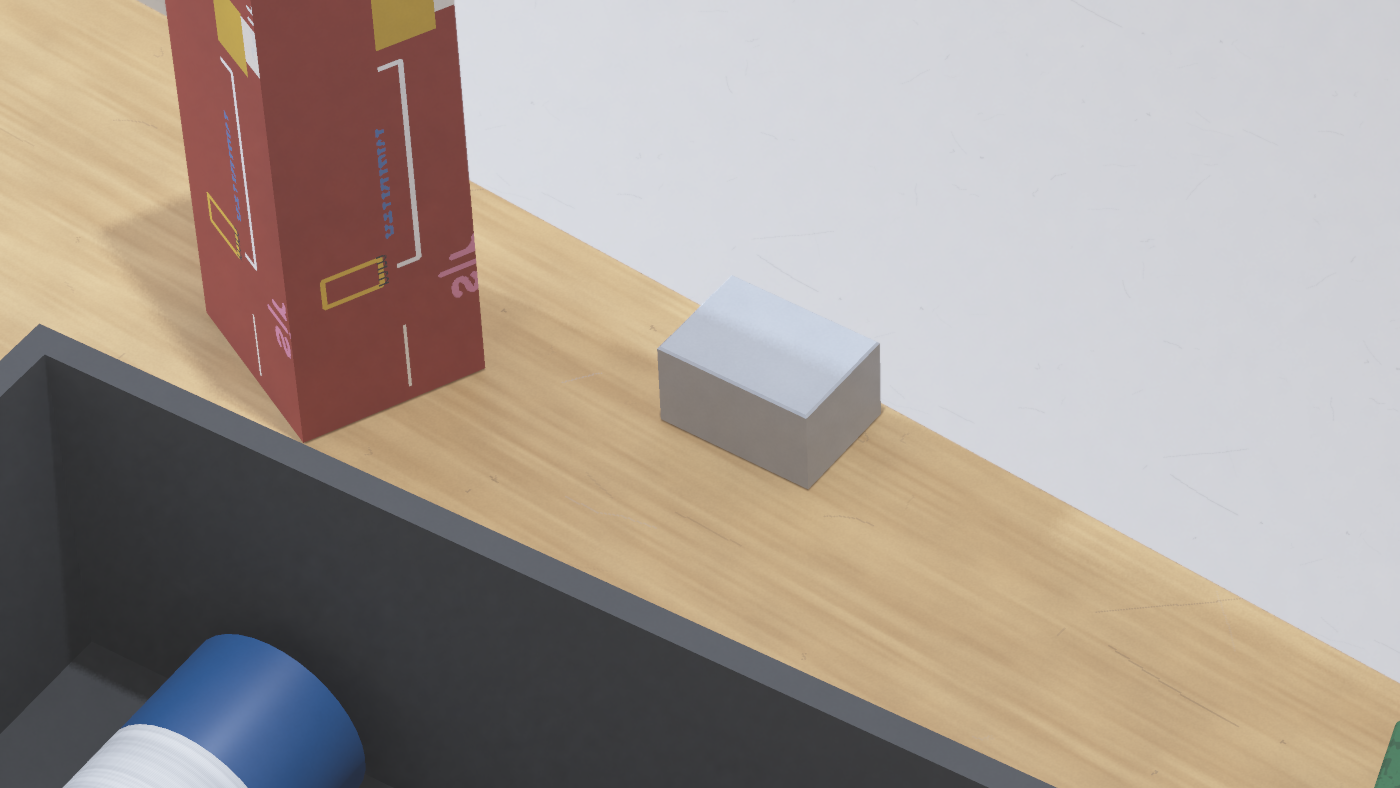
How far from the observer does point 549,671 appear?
57.20 inches

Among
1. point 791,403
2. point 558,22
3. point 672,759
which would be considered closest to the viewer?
point 672,759

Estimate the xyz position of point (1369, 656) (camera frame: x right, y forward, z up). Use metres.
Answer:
(0.346, 2.780, -0.136)

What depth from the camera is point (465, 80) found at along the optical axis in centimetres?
312.9

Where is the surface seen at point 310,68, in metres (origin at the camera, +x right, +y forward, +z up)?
(-0.112, 1.545, 0.094)

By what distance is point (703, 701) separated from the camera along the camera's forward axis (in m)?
1.420

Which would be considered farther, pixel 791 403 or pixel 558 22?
pixel 558 22

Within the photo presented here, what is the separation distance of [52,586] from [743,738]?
23.9 centimetres

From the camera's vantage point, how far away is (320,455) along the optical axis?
146.6cm

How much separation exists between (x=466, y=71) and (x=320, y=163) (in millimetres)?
1570

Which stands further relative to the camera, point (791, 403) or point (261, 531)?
point (791, 403)

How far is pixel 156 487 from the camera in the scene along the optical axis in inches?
59.37

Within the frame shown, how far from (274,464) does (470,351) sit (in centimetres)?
19.4

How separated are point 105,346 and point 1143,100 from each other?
1.497 meters

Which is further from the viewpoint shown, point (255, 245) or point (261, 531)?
point (255, 245)

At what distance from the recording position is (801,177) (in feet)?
10.037

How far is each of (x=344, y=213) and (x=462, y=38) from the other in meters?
1.576

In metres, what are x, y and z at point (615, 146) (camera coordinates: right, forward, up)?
(-0.048, 3.083, 0.142)

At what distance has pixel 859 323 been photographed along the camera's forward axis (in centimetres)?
297.1

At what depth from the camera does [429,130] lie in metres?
1.585

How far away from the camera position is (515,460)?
163.2 centimetres

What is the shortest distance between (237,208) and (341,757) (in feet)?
0.650

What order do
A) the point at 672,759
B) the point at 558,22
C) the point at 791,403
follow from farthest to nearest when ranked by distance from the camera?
the point at 558,22 → the point at 791,403 → the point at 672,759
